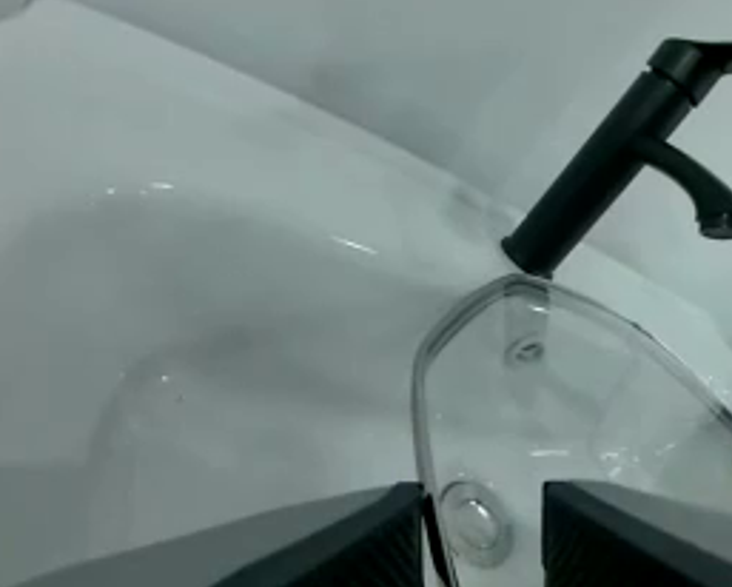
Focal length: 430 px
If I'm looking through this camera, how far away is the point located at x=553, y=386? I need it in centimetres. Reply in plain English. From the viewpoint of this photo, the point located at x=553, y=386 is 29.0 cm away.
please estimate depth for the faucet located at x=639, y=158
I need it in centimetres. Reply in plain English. The faucet located at x=639, y=158 lies at roughly 21.2 cm from the camera.
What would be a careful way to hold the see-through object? Grip its rim gently
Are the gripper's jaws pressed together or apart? Apart
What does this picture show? A white sink basin with a black faucet, seen from above, with a clear rimmed object in front of it.
